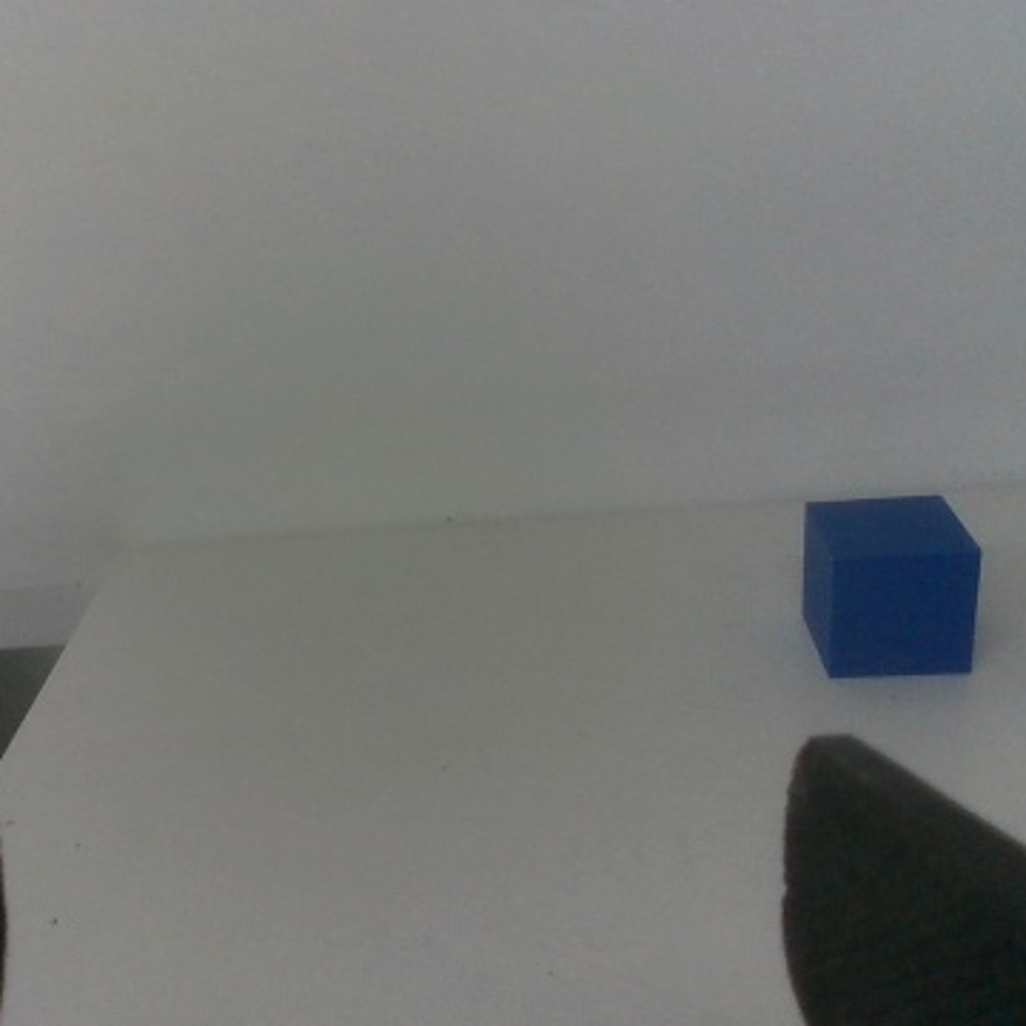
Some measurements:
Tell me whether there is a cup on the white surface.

No, there is no cup on the white surface.

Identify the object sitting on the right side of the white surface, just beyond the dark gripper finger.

It is a blue cube.

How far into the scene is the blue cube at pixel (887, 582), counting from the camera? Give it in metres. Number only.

0.466

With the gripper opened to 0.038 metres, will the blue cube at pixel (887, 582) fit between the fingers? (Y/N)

N

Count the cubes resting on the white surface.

One cube.

